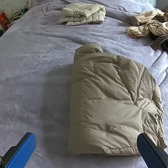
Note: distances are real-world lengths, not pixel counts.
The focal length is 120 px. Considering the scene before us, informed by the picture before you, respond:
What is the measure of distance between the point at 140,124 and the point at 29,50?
2.309 ft

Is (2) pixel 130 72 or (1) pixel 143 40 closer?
(2) pixel 130 72

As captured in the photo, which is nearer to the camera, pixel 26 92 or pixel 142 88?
pixel 142 88

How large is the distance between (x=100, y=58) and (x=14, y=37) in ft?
2.571

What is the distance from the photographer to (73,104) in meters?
0.333

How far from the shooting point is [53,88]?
496 millimetres

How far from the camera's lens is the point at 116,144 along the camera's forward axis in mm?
253

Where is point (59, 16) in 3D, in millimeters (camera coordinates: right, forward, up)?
(-227, 999, 641)

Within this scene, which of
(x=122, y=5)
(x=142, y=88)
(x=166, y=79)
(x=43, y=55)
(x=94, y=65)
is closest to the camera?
(x=142, y=88)

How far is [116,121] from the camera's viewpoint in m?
0.281

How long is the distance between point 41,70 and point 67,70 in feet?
0.447

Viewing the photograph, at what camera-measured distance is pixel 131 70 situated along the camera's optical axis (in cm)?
34.0

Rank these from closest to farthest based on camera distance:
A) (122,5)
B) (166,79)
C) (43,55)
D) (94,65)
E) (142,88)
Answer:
(142,88), (94,65), (166,79), (43,55), (122,5)

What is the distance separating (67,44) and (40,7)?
899 mm

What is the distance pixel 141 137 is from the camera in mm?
98

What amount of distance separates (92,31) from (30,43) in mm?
427

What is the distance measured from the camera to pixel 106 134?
10.53 inches

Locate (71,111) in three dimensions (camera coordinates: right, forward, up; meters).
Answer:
(-0.036, 0.333, -0.076)

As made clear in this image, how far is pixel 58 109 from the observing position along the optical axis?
433 mm

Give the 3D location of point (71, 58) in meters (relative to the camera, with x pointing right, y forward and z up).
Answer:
(-0.064, 0.608, 0.130)

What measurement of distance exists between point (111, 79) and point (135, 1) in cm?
152.3

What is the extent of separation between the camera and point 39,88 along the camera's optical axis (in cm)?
50.0
